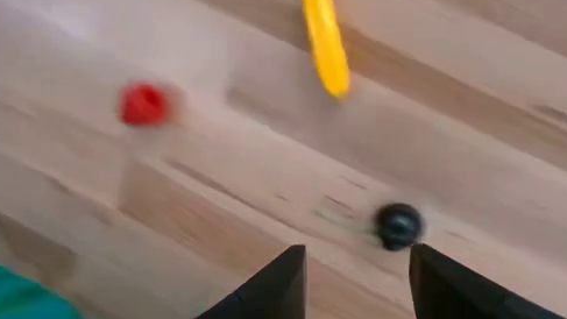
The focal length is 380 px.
**Question:** The dark ball — how far ahead of the fingertips along the approach axis?
**Answer:** 2.7 inches.

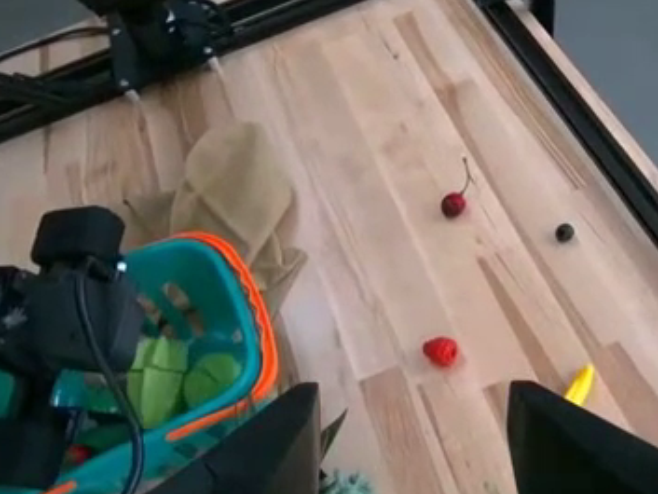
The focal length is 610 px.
**Question:** The small red ball @ (x=440, y=349) — how far ahead of the fingertips along the approach axis?
**Answer:** 13.3 inches.

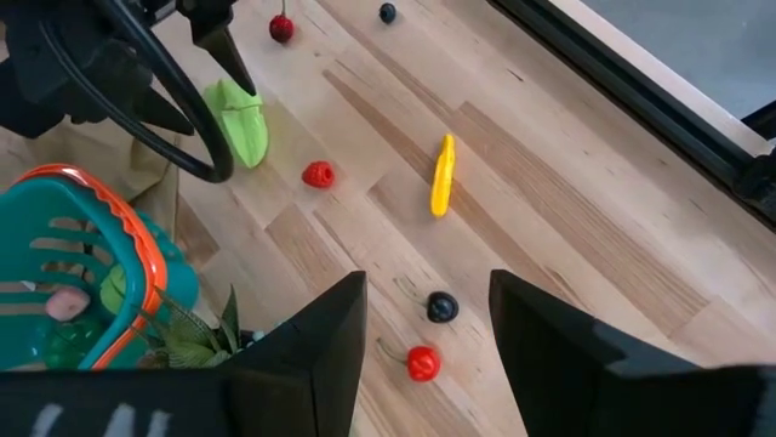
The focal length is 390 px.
**Question:** The dark berry @ (x=443, y=304) — how far ahead of the fingertips along the approach axis?
**Answer:** 6.0 inches.

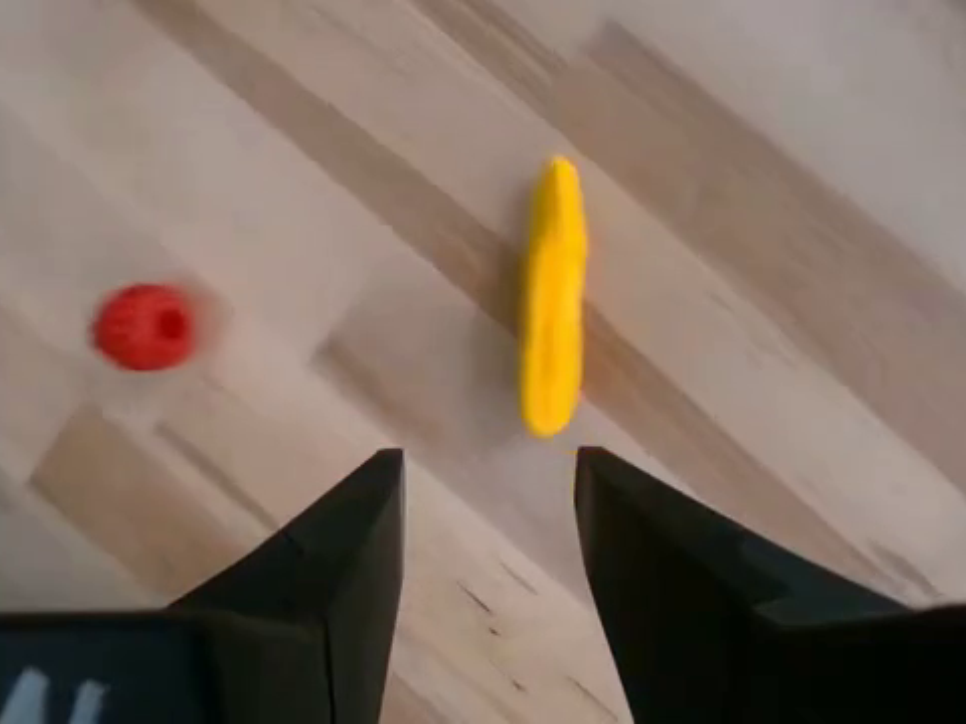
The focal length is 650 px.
**Question:** The red berry — how far ahead of the fingertips along the approach axis?
**Answer:** 2.3 inches.

